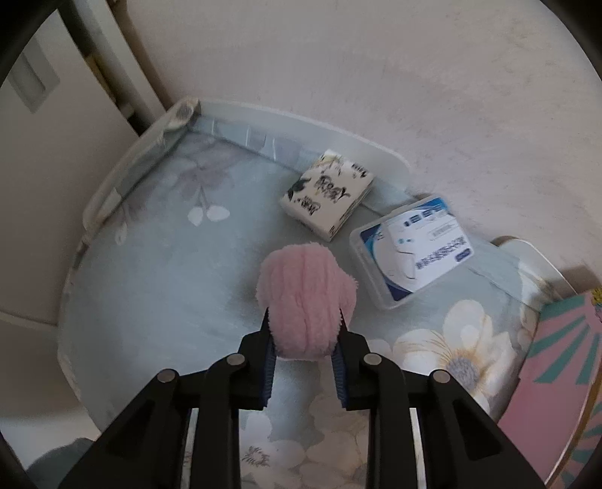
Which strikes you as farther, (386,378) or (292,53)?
(292,53)

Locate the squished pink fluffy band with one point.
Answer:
(307, 301)

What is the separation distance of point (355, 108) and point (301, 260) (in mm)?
141

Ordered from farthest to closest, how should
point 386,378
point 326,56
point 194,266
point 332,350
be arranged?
point 194,266 → point 326,56 → point 332,350 → point 386,378

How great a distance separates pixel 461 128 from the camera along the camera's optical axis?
0.385ft

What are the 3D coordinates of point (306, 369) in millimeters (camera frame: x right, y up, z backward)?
(5, -83, -149)

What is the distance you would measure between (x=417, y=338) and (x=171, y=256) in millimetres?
216

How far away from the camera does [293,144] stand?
21.7cm

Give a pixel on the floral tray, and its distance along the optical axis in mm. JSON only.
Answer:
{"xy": [123, 176], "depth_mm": 223}

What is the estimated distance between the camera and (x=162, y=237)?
19.9cm

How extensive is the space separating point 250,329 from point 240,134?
204mm

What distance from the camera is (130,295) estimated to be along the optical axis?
0.183m

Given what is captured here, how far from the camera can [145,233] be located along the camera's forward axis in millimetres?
206

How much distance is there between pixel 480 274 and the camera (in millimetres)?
154

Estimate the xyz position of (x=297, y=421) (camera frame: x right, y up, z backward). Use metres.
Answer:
(-0.001, -0.122, -0.135)

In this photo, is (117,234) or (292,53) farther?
(117,234)

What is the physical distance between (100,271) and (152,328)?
119mm

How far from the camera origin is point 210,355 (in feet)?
0.514

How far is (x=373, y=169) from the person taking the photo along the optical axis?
19.7 cm
